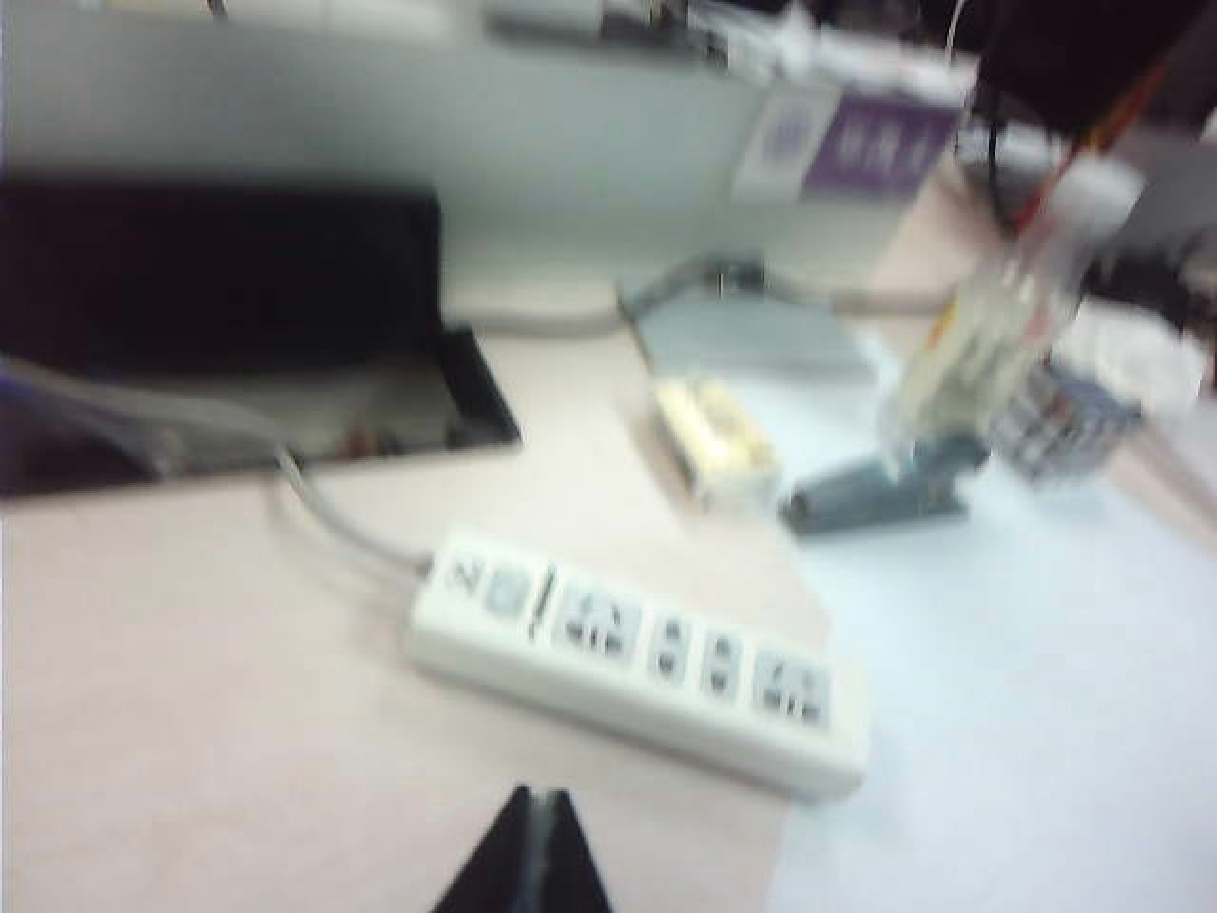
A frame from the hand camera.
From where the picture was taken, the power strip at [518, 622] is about 35.0 centimeters away.
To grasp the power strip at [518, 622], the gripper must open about 5.7 centimeters.
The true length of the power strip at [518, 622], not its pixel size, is 19.3 centimeters.
